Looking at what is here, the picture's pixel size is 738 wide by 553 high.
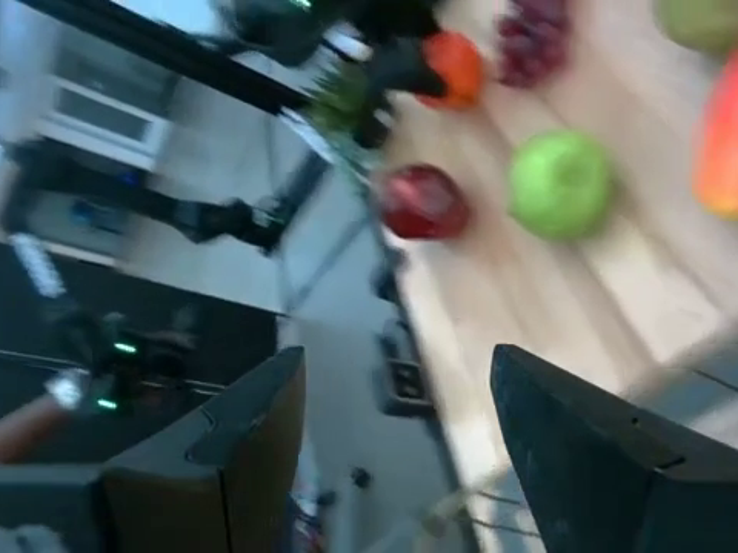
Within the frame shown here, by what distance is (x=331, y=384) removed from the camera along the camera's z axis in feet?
7.215

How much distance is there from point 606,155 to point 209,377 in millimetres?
2196

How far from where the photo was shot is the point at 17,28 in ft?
15.146

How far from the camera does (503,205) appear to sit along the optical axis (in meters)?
0.453

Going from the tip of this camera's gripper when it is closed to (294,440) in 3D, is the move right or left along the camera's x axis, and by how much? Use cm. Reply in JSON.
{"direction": "left", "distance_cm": 2.0}

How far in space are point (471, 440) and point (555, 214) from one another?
19.8 cm

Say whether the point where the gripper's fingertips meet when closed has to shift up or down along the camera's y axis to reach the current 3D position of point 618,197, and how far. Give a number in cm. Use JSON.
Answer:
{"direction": "up", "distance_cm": 7.6}

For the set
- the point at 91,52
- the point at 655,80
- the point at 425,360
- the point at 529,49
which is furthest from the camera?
the point at 91,52

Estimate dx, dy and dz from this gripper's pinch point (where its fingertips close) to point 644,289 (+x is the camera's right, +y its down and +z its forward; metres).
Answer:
(0.173, -0.011, 0.220)

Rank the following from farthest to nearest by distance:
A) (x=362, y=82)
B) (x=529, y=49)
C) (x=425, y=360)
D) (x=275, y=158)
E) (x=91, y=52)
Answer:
(x=91, y=52), (x=275, y=158), (x=362, y=82), (x=425, y=360), (x=529, y=49)

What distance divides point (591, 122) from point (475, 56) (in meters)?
0.169

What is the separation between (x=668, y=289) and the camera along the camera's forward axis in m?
0.317

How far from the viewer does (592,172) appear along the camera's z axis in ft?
1.105

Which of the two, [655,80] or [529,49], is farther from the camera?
[529,49]

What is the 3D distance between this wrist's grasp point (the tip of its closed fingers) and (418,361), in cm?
38.6

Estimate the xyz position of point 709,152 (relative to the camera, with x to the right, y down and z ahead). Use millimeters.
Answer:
(178, -65, 265)

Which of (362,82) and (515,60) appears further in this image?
(362,82)

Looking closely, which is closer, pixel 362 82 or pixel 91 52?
pixel 362 82

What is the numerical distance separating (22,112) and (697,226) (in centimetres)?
612.7

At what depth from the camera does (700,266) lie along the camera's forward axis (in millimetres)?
305

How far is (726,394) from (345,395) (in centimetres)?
187.9

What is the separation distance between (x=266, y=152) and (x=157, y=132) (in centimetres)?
260.0

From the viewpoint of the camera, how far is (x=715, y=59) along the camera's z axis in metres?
0.328

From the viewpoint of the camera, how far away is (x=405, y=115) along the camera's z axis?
2.083 feet

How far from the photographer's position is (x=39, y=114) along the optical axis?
4991 mm

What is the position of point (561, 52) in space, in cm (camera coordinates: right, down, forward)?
(16.2, -18.8, 42.3)

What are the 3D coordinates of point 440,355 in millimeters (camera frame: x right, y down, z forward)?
(67, 75, 473)
